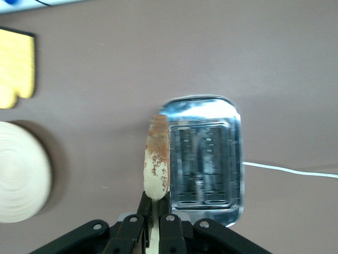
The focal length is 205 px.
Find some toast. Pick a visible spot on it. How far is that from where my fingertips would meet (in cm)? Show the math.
Where the fingertips would meet: at (156, 202), depth ≈ 16.4 cm
Toast: at (156, 164), depth ≈ 14.9 cm
Ahead = object depth − fingertip depth = 14.9 − 16.4 = -1.5 cm
Right of the fingertips ≈ 0.1 cm
Down from the fingertips ≈ -3.3 cm
Distance = √(ahead² + right² + down²) = √((-1.5)² + 0.1² + (-3.3)²) = 3.6 cm
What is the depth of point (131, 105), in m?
0.556
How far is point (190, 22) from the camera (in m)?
0.512
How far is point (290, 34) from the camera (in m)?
0.484
